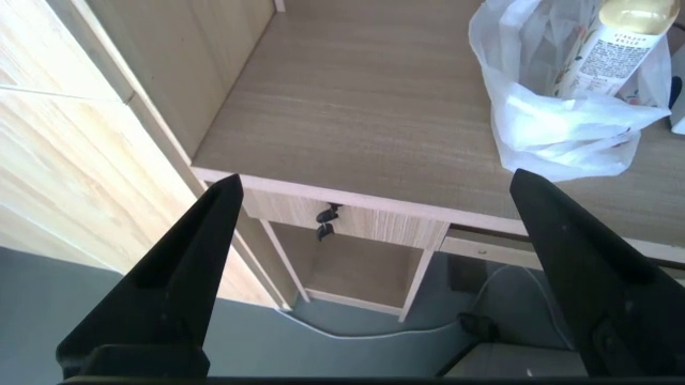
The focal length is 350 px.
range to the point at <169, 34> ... 0.346m.
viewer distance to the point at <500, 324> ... 0.957m.
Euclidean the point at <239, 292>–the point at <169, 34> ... 0.670m.
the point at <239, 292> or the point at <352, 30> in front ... The point at <352, 30>.
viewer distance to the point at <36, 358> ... 0.969m.
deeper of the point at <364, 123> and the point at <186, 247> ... The point at <364, 123>.
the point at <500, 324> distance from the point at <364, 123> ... 0.797m.
